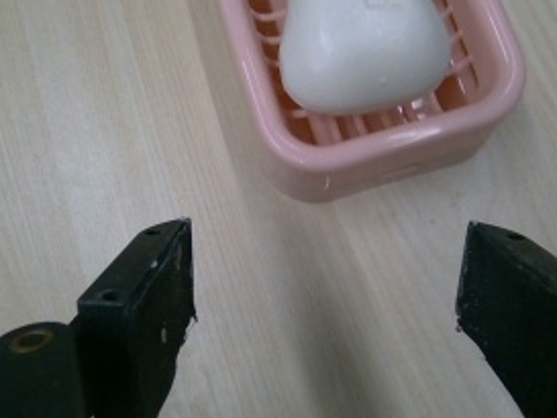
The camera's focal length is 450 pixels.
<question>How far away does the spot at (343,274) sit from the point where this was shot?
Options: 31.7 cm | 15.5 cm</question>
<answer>15.5 cm</answer>
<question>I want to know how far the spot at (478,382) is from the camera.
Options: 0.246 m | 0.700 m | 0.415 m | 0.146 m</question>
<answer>0.146 m</answer>
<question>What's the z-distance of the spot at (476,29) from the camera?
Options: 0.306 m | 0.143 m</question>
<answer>0.143 m</answer>
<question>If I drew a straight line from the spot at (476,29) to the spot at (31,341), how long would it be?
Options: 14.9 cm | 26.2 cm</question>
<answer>14.9 cm</answer>
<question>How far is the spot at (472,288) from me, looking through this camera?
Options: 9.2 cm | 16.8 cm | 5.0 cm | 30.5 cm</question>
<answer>9.2 cm</answer>
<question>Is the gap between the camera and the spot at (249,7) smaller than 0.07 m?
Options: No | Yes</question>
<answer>No</answer>
